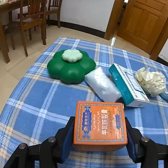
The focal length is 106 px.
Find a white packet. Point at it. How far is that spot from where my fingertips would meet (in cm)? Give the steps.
Where the fingertips would meet: pixel (99, 119), depth ≈ 13.1 cm
White packet: pixel (101, 84), depth ≈ 16.6 cm
Forward = object depth − fingertip depth = 16.6 − 13.1 = 3.5 cm
Right of the fingertips ≈ 0.4 cm
Down from the fingertips ≈ -4.6 cm
Distance = √(forward² + right² + down²) = √(3.5² + 0.4² + (-4.6)²) = 5.8 cm
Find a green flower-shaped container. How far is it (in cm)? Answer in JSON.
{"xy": [71, 68], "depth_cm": 17.4}
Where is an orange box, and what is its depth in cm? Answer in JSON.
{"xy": [99, 125], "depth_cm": 9.1}
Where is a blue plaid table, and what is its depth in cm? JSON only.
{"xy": [46, 98], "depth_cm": 15.5}
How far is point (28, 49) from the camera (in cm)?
113.0
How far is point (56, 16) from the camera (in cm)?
161.7
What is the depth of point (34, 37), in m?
1.38
